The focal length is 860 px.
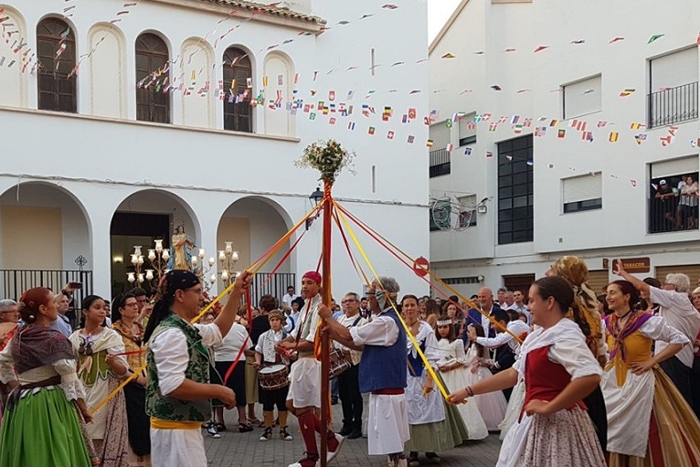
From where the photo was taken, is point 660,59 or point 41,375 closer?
point 41,375

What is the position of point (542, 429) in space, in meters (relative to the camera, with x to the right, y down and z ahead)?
(1.13, 1.15, 5.05)

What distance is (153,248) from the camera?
24222 mm

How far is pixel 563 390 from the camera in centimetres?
476

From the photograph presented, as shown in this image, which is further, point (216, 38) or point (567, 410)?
point (216, 38)

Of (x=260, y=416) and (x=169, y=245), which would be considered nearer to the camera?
(x=260, y=416)

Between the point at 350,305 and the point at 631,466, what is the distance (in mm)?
4615

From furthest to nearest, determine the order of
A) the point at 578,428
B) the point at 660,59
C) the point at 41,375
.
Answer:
the point at 660,59 → the point at 41,375 → the point at 578,428

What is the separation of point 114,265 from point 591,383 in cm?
2303

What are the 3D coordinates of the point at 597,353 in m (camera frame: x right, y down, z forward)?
(1.89, 0.92, 6.59)

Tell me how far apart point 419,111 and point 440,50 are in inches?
242

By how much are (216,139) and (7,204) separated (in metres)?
5.49

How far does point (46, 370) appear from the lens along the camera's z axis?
6.55 meters

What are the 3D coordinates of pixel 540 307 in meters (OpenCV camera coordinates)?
(1.11, 0.43, 5.02)

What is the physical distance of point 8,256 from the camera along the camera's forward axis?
21.7 metres

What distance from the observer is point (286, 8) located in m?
24.3

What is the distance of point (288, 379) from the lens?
1142cm

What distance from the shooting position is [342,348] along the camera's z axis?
36.6 feet

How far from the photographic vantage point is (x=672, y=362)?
9.85m

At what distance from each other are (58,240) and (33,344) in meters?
16.9

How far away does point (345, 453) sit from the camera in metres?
10.7

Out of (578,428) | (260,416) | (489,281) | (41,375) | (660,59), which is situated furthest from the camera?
(489,281)

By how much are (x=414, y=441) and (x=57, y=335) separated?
4634mm
